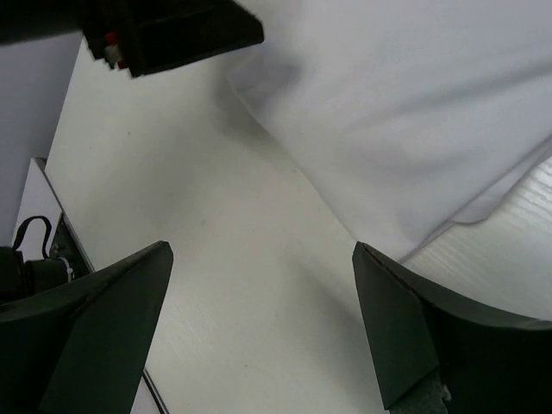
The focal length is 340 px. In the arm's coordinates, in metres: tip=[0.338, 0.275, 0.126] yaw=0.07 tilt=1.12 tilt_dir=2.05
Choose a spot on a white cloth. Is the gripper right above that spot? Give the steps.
White cloth: pixel (409, 105)
Spot straight below the gripper: (368, 247)
Offset right in the image ~ 0.032 m
Offset up in the image ~ 0.094 m
Image right, in the arm's axes = (cos(yaw), sin(yaw)) = (cos(0.07), sin(0.07)) = (0.998, 0.070)
Image up, in the arm's axes = (-sin(yaw), cos(yaw)) = (-0.070, 0.998)
Move = offset right * image right + offset up * image up = 0.032 * (0.998, 0.070) + 0.094 * (-0.070, 0.998) = (0.025, 0.096) m
Target = tip + move = (0.338, 0.275) + (0.025, 0.096) = (0.363, 0.371) m
Distance to move = sqrt(0.025**2 + 0.096**2) = 0.099 m
Lined up (within 0.02 m)? 0.099 >= 0.02, so no
